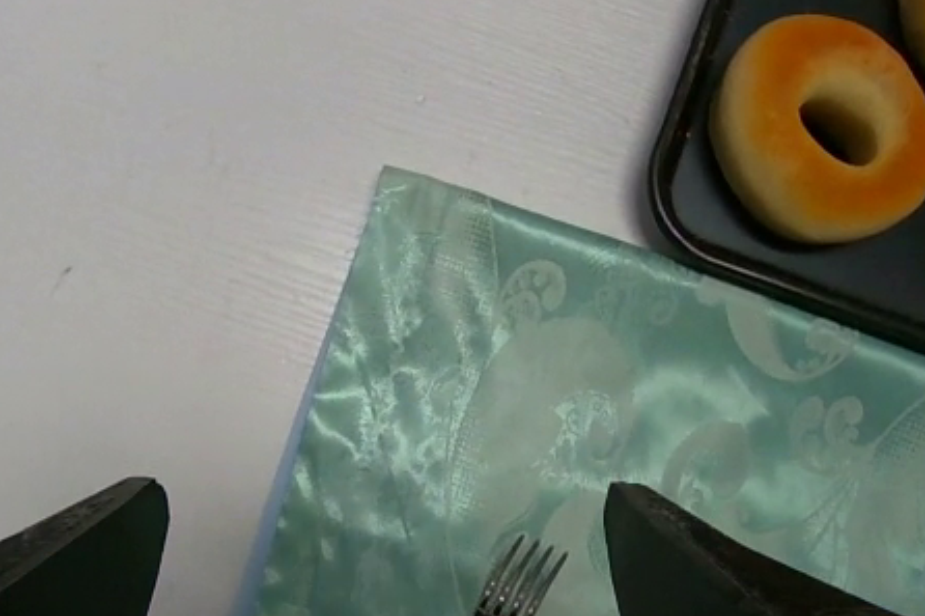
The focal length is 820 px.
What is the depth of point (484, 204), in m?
0.354
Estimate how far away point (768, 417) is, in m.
0.355
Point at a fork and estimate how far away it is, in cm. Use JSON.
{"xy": [519, 579], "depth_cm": 35.4}
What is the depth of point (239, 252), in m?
0.362
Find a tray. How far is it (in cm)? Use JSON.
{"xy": [907, 287], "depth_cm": 35.9}
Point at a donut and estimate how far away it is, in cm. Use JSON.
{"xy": [824, 131], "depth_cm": 34.0}
